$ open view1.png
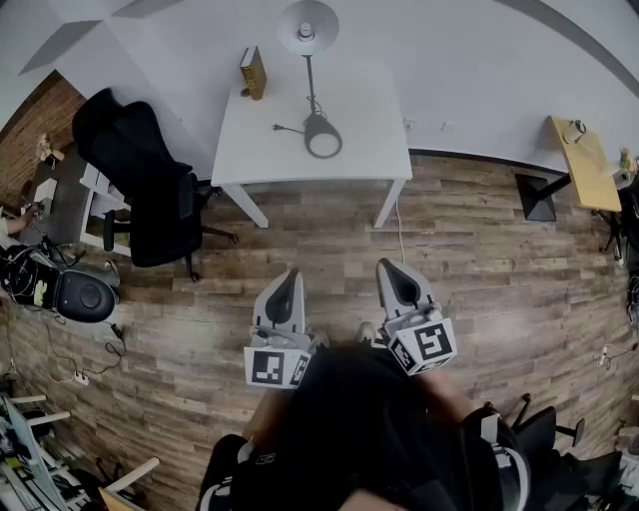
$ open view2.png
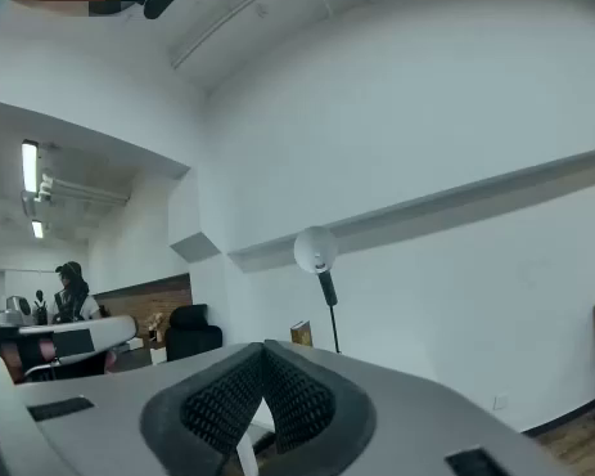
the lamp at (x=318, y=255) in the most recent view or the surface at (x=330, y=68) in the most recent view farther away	surface at (x=330, y=68) in the most recent view
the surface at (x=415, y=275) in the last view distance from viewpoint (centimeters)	91.8
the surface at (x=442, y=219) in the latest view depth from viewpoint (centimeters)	89.2
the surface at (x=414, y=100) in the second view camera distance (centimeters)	84.4
